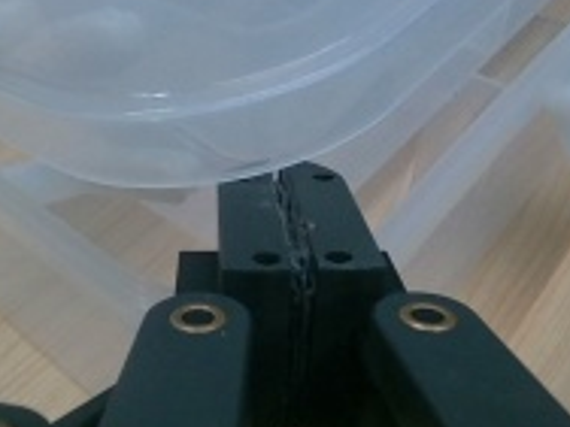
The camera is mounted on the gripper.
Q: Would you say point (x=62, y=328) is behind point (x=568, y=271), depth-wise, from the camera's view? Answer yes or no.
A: No.
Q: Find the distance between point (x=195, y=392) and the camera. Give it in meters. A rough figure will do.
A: 0.06
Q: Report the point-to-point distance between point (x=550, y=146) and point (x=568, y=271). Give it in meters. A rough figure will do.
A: 0.07
